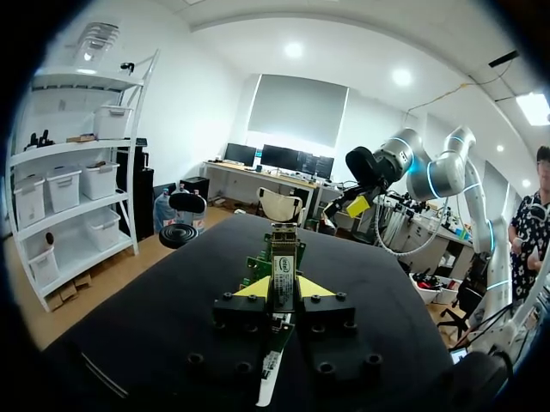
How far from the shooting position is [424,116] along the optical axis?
217.8cm

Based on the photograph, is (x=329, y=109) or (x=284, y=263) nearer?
(x=284, y=263)

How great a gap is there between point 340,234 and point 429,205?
4.874ft

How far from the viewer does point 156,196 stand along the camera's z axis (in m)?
1.828

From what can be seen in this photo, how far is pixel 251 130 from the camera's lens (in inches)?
121.50

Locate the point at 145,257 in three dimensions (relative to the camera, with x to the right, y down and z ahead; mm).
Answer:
(-1232, 429, 1231)

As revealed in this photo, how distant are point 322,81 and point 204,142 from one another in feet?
7.513

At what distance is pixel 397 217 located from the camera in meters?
2.165

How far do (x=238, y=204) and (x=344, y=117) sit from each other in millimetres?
2427

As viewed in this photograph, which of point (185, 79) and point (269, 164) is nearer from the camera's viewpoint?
point (185, 79)

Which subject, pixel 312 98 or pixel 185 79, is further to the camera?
pixel 312 98

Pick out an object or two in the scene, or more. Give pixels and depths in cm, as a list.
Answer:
- optical module (283, 267): 11.3 cm

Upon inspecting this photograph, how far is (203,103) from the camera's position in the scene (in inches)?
84.91

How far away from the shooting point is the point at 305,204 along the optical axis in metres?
2.463

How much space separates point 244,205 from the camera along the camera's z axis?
10.467 ft

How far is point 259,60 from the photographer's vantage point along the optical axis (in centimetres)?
218.6

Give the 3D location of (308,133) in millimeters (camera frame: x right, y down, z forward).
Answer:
(418, -1304, 2867)

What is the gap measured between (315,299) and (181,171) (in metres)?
2.680
